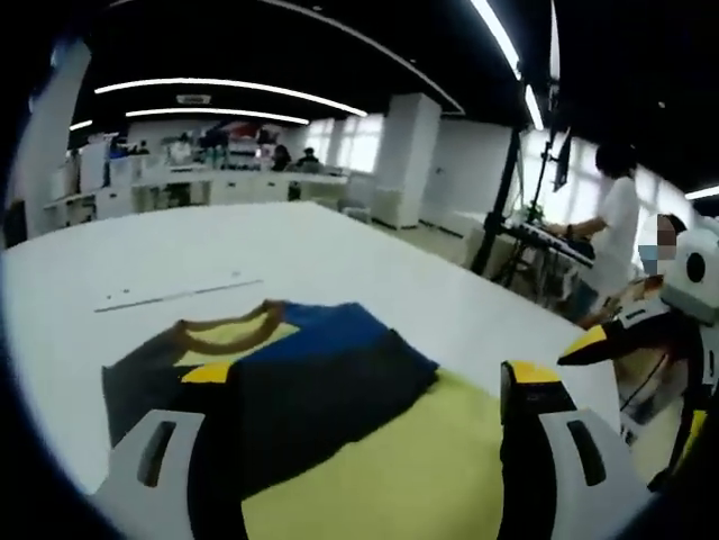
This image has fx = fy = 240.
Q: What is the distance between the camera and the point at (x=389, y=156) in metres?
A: around 4.00m
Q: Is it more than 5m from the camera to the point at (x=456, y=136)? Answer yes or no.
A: no
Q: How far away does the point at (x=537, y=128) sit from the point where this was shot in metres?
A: around 2.82m
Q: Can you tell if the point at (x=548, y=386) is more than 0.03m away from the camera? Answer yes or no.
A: yes
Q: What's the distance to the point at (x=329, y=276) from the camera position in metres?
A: around 0.40m
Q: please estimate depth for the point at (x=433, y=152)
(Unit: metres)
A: around 3.98m
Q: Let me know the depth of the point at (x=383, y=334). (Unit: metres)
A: around 0.27m
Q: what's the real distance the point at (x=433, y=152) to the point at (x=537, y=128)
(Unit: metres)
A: around 2.07m
